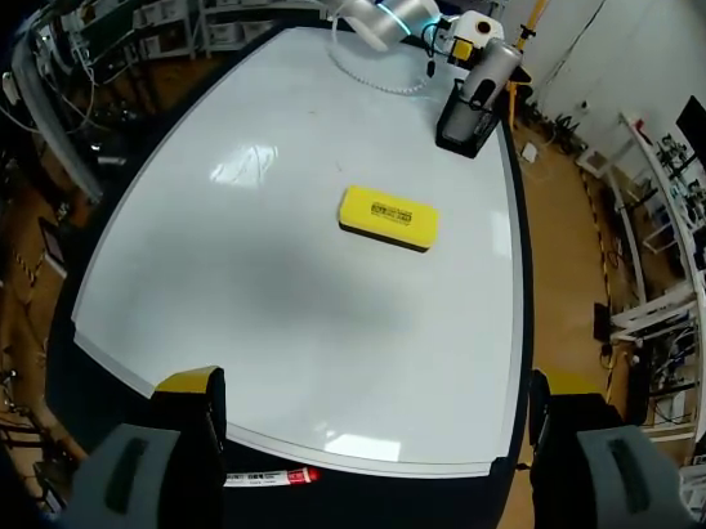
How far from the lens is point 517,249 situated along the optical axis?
32.8 cm

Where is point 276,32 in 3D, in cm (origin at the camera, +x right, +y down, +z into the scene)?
(-23.5, -63.9, 53.0)

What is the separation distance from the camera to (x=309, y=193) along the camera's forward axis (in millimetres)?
325

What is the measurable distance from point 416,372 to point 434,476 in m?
0.123

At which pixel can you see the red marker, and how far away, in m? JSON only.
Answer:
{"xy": [268, 476], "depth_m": 0.196}

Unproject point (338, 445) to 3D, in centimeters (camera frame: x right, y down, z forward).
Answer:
(-1.8, 17.5, 22.0)

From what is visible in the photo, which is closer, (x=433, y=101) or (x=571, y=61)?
(x=433, y=101)

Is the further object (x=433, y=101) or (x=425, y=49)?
(x=425, y=49)

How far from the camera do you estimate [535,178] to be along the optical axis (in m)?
1.552

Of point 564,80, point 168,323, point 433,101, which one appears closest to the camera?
point 168,323

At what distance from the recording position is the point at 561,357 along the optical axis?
3.495ft

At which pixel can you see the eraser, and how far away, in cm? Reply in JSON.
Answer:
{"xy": [387, 220], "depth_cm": 29.1}

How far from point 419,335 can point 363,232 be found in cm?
12.6

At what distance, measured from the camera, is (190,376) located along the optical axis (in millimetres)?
78

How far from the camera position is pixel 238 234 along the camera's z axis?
294mm

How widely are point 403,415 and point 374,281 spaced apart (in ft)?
0.475

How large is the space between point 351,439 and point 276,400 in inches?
3.17

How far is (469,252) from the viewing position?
31.6 cm

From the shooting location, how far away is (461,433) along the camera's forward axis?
0.232 meters
